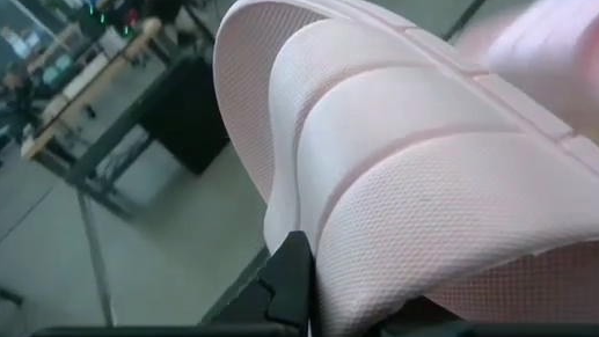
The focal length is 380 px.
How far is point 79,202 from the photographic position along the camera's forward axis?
133.46 inches

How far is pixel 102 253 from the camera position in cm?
259.4

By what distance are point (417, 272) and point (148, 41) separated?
2.788 meters

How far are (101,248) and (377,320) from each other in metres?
3.019

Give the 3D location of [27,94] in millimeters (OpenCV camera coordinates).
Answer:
(-1899, -517, 2514)

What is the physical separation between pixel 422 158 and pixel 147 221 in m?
2.711

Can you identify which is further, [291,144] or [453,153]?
[291,144]

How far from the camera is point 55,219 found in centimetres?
342.3

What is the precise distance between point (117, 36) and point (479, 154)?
2.796m

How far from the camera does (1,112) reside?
8.392 ft

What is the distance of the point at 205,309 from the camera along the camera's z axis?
1.743 m

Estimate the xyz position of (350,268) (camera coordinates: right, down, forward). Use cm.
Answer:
(1.0, 1.9, 7.3)

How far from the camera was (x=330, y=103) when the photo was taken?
10.2cm

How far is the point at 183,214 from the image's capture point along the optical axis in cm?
235.7

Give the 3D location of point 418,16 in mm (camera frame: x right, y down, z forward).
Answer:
(702, -896, 2290)

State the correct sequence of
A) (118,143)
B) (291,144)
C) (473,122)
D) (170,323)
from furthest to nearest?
(118,143) → (170,323) → (291,144) → (473,122)

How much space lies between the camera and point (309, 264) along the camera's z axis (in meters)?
0.083

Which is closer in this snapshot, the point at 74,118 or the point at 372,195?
the point at 372,195

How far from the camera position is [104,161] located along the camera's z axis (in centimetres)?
280.3

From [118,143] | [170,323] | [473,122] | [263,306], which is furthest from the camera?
[118,143]

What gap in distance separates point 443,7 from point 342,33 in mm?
2416

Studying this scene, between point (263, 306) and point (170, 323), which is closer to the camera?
point (263, 306)

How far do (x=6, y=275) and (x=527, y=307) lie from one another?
4237mm
